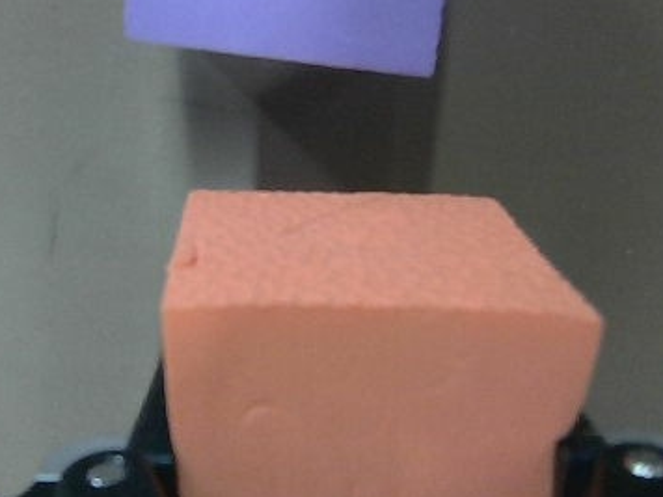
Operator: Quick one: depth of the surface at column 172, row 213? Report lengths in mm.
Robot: ~241 mm.
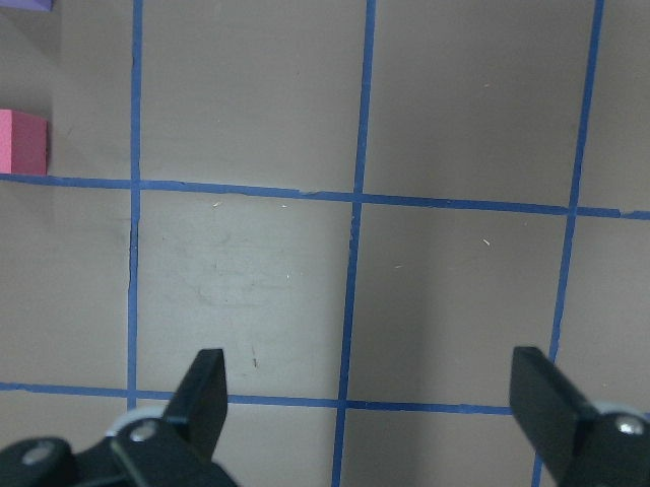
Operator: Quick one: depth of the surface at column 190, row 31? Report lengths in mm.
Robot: ~494 mm.
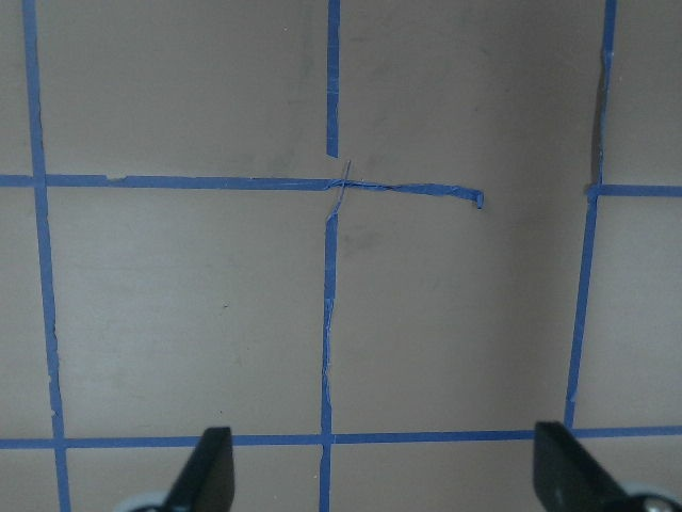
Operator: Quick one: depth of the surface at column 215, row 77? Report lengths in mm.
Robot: ~407 mm.
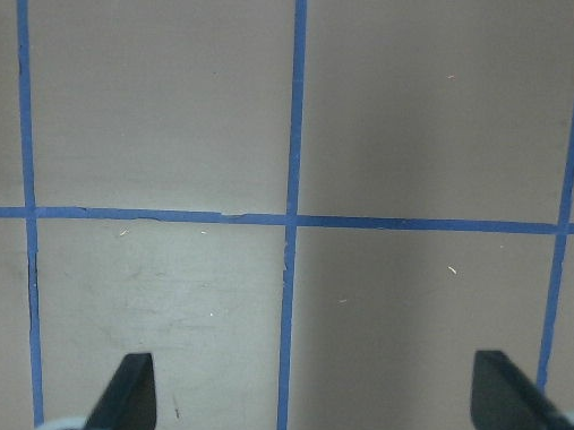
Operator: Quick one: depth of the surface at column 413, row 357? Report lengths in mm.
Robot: ~493 mm.
